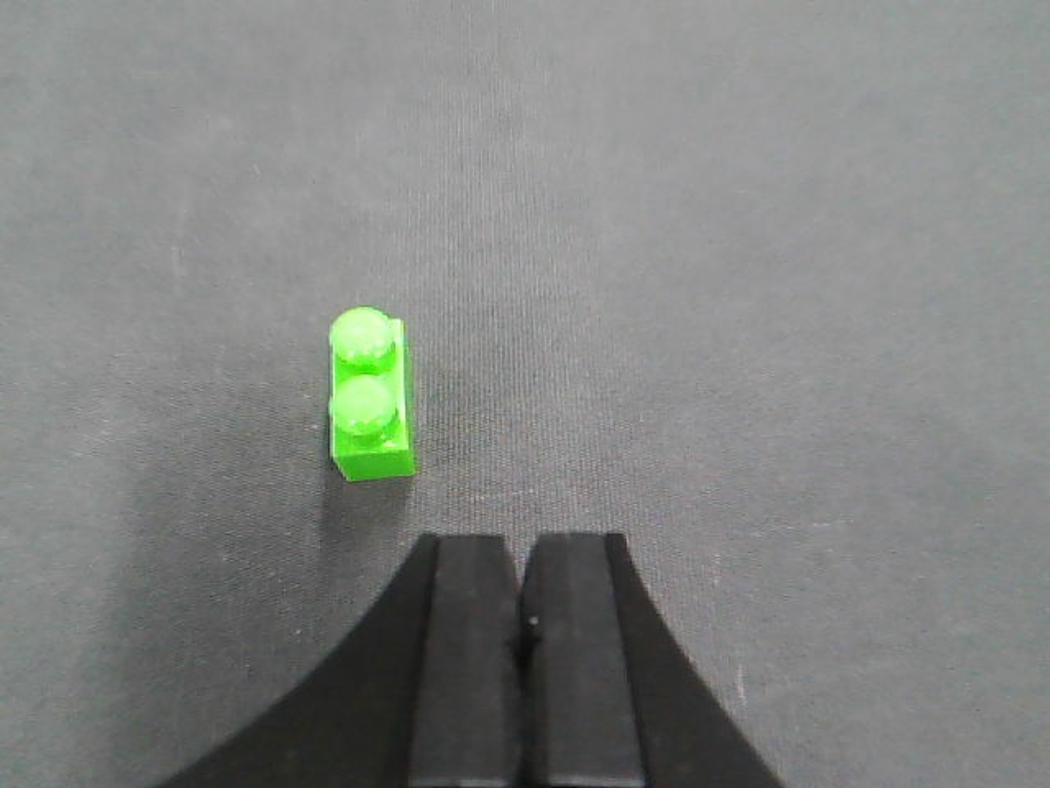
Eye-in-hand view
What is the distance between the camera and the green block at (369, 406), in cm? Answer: 32.1 centimetres
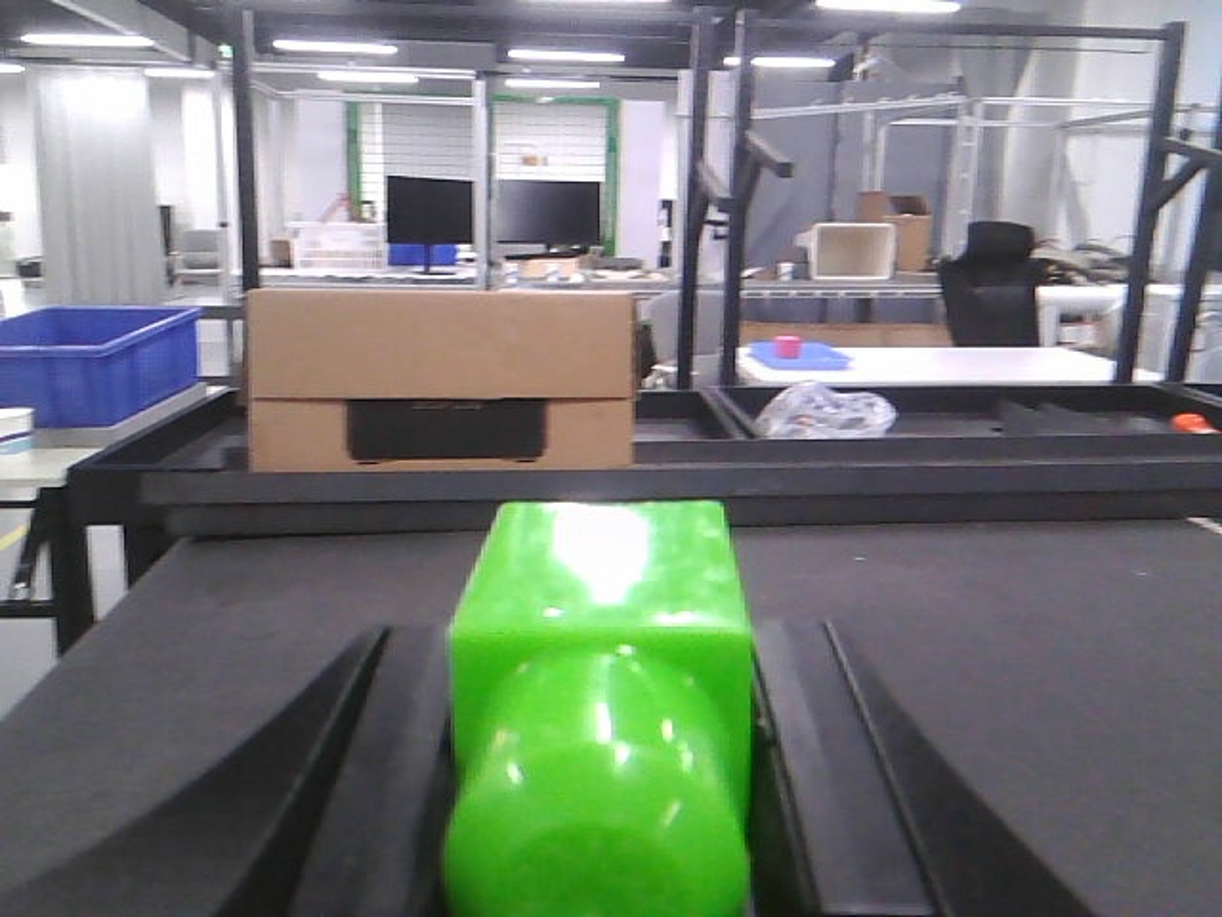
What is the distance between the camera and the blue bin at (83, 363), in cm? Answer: 152.8 centimetres
